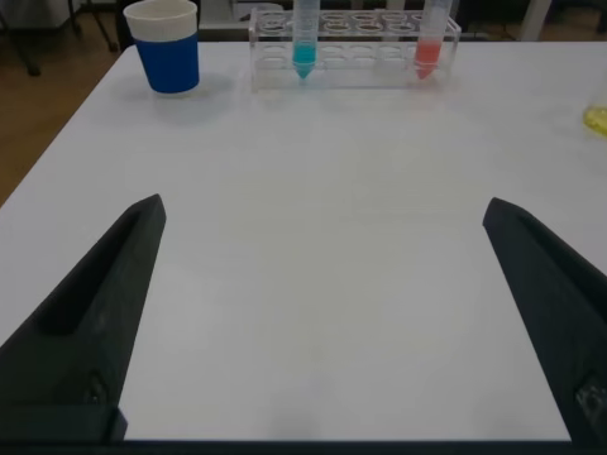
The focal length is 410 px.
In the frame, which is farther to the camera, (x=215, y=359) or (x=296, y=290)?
(x=296, y=290)

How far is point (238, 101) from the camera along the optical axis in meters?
0.474

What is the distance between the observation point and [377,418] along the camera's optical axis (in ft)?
0.721

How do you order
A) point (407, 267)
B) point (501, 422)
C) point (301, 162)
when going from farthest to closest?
point (301, 162)
point (407, 267)
point (501, 422)

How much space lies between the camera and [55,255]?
29.7 cm

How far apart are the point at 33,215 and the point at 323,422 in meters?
0.281

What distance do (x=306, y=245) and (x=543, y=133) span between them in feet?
0.996

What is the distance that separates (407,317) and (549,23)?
138.59 inches

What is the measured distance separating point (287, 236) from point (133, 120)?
0.801 ft

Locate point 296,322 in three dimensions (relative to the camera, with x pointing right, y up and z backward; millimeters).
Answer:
(-5, -61, -262)

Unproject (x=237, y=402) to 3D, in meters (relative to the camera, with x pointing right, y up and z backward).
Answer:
(-0.037, -0.097, -0.224)

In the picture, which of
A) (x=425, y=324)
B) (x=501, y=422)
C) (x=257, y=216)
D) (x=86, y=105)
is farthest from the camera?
(x=86, y=105)

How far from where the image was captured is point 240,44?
59.7 centimetres

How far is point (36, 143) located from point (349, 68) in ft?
5.619

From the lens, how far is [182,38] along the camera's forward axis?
433 millimetres

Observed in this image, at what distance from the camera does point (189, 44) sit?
443 mm

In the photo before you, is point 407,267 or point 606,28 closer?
point 407,267

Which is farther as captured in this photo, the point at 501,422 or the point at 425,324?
the point at 425,324

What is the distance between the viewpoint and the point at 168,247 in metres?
0.306

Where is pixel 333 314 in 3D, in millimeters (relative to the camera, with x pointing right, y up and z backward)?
(19, -56, -267)

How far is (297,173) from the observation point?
37.5 centimetres

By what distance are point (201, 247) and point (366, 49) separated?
0.387 metres

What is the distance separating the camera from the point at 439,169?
385 millimetres
